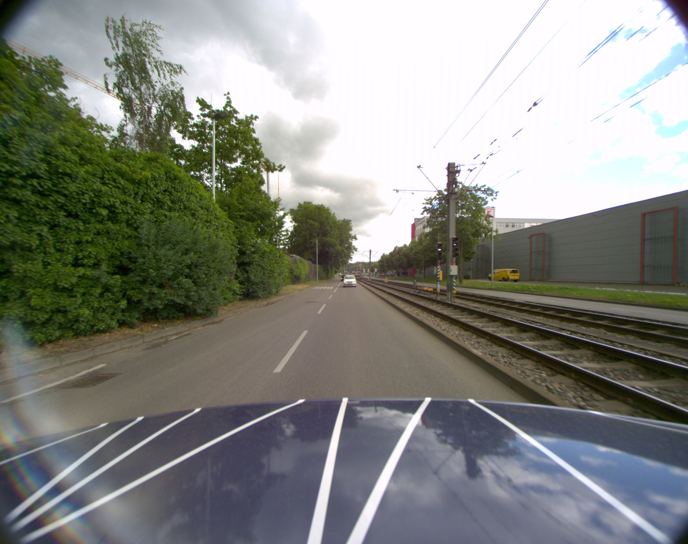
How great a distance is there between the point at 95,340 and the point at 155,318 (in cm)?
151

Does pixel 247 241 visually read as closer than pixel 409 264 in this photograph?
Yes

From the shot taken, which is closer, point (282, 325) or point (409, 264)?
point (282, 325)

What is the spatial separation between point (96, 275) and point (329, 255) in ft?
175

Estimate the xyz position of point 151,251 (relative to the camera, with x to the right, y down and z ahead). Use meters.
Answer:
(-4.83, -0.51, 6.18)

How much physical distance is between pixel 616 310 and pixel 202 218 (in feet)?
60.3

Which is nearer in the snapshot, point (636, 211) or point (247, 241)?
point (247, 241)

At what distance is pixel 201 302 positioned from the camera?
296 inches

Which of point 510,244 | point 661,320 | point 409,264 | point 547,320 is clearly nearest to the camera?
point 547,320

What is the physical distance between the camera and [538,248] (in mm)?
39484

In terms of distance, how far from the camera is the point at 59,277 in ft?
15.2

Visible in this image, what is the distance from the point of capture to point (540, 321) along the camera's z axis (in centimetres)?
808

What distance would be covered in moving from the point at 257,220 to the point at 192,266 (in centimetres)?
793

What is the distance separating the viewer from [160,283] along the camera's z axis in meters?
6.29

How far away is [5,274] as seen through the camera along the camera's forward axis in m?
4.29

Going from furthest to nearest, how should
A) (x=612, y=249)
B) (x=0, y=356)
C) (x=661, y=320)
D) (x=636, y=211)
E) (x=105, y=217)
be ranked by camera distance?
(x=612, y=249) → (x=636, y=211) → (x=661, y=320) → (x=105, y=217) → (x=0, y=356)

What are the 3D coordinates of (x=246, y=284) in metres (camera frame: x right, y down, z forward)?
(-5.12, 0.67, 12.90)

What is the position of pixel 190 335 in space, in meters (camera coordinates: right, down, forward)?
(-4.53, 1.88, 7.25)

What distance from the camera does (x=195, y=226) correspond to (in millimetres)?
7945

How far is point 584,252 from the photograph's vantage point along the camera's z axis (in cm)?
3233

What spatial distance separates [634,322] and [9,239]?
15.2m

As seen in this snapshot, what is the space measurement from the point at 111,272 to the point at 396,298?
1291cm

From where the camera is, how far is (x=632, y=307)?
43.5 feet
